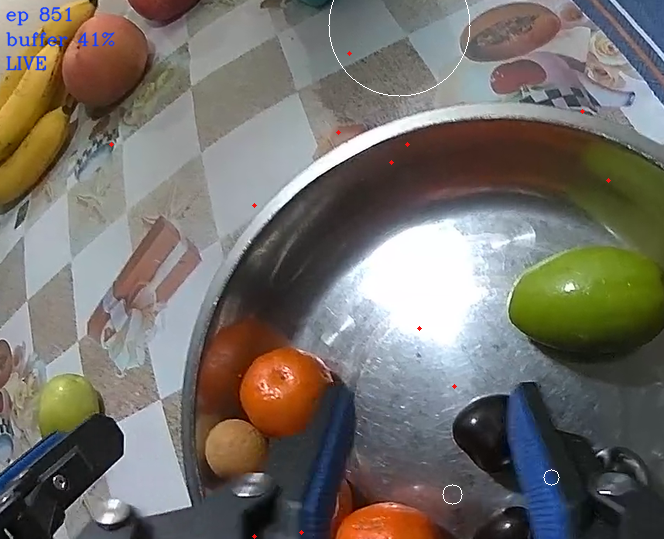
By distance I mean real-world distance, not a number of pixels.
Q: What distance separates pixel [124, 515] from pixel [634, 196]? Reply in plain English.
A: The real-world distance between pixel [124, 515] and pixel [634, 196] is approximately 18.1 cm.
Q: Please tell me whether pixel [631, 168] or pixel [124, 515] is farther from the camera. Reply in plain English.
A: Of pixel [631, 168] and pixel [124, 515], the one with the larger depth is pixel [631, 168].
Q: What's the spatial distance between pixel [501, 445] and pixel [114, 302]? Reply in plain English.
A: As the crow flies, pixel [501, 445] to pixel [114, 302] is 23.6 cm.
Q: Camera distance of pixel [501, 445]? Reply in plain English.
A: Along the camera's viewing axis, pixel [501, 445] is 14.2 cm out.
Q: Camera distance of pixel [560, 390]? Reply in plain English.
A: The photo places pixel [560, 390] at a depth of 15.7 cm.
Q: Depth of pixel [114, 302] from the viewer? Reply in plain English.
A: The distance between the lens and pixel [114, 302] is 27.4 cm.
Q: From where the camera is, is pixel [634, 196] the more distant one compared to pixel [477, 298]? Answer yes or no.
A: No
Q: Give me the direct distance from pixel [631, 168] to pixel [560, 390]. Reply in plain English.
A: The distance separating pixel [631, 168] and pixel [560, 390] is roughly 8.7 cm.
